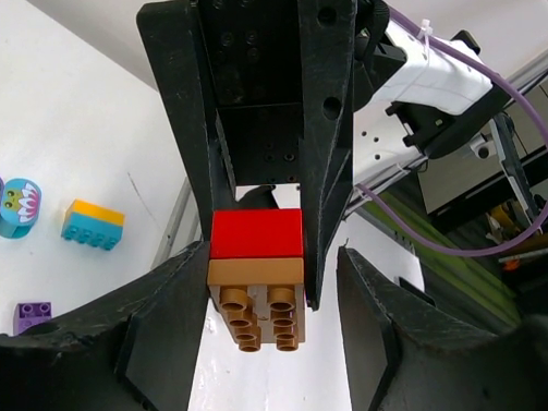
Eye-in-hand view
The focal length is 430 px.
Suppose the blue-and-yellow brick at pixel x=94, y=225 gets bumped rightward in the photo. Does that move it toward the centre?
Yes
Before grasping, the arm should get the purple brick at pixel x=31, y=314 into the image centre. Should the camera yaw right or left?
Left
